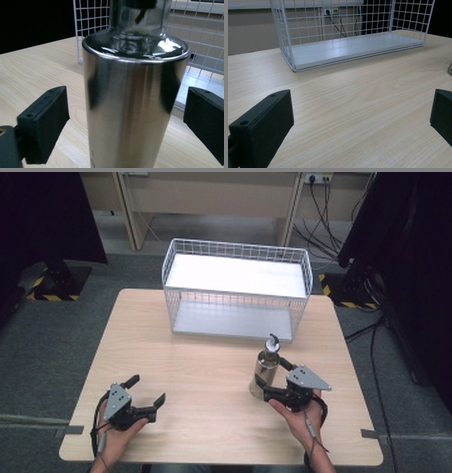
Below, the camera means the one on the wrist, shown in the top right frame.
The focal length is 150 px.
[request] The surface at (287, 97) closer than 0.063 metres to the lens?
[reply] no
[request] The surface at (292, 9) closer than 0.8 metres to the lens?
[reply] no
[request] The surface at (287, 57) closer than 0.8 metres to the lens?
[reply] yes
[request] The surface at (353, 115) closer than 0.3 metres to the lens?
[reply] yes
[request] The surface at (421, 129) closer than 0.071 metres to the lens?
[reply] no
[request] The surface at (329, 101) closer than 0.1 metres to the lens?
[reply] no
